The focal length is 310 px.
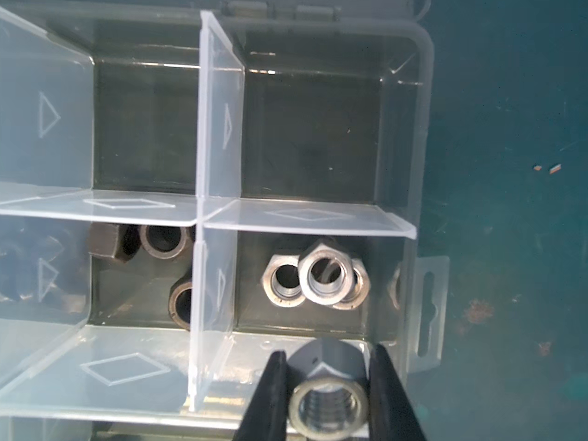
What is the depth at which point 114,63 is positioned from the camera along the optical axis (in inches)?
5.95

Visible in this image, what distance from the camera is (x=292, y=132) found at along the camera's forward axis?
152 mm

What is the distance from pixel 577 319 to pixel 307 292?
0.481ft

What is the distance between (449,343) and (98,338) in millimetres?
175

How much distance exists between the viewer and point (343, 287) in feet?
0.47

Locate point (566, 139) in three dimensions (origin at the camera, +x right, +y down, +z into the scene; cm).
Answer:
(13.8, -3.8, 14.8)

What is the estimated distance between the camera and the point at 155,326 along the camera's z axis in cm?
16.8

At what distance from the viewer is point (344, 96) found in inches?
5.84

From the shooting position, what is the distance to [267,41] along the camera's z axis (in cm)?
12.6

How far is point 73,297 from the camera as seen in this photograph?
6.08 inches

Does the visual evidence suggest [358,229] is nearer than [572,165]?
Yes

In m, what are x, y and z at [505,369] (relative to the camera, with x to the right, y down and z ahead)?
(0.114, 0.074, 0.165)

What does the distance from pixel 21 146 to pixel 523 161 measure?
0.719 ft

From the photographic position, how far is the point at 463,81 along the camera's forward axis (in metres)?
0.15

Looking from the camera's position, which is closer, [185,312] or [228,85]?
[228,85]

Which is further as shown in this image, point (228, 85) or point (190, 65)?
point (190, 65)

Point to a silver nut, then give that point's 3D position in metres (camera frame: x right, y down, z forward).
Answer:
(329, 406), at (0.010, 0.049, 0.090)

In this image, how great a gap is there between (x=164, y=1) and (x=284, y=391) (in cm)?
16.2
